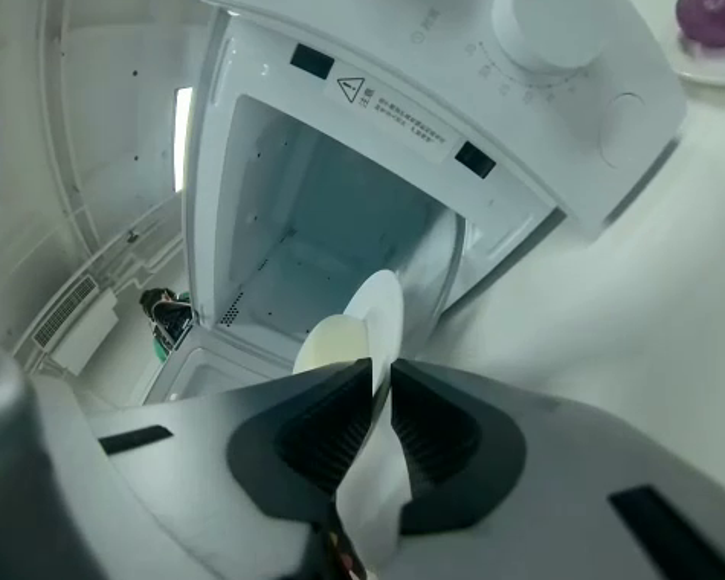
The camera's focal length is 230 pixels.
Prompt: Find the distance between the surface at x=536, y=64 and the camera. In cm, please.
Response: Approx. 4.4 cm.

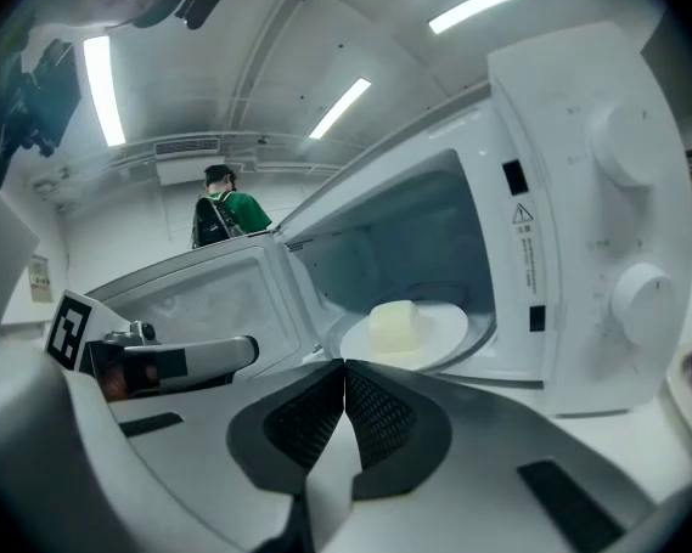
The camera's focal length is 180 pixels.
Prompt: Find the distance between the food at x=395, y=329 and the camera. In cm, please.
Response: Approx. 18.6 cm.

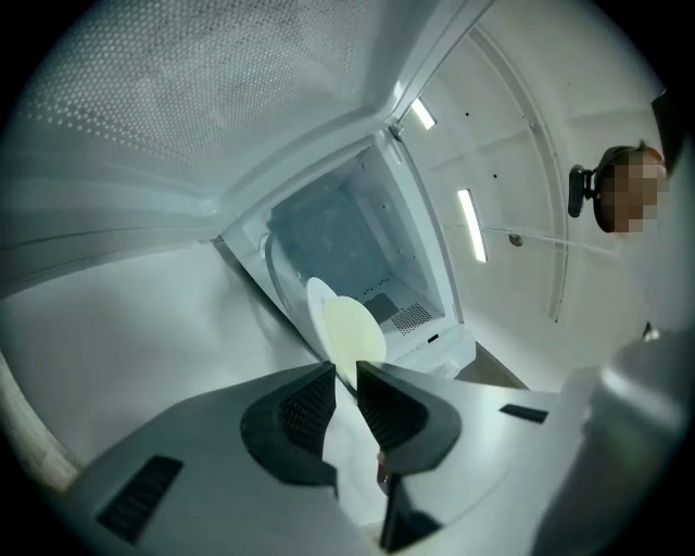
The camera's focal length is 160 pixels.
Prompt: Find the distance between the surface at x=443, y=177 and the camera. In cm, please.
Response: Approx. 290.5 cm.

